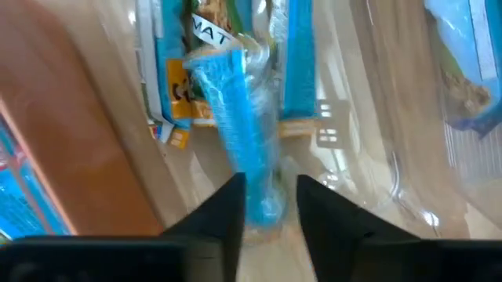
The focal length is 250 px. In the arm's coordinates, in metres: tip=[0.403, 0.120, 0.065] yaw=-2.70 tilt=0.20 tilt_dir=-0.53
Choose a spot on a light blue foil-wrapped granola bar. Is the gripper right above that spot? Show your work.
Light blue foil-wrapped granola bar: pixel (239, 134)
Spot straight below the gripper: (278, 165)
Error right in the image ≈ -0.021 m
Error up in the image ≈ 0.020 m
Image right, in the arm's axes = (cos(yaw), sin(yaw)) = (cos(-2.70), sin(-2.70)) = (-0.904, -0.427)
Image up, in the arm's axes = (-sin(yaw), cos(yaw)) = (0.427, -0.904)
Move = error right × image right + error up × image up = -0.021 × (-0.904, -0.427) + 0.020 × (0.427, -0.904) = (0.028, -0.009) m
Goal = tip + move = (0.403, 0.120) + (0.028, -0.009) = (0.431, 0.111) m
Distance to move = √(0.028² + (-0.009)²) = 0.029 m
Lined up (within 0.02 m)? 0.029 ≥ 0.02, so no
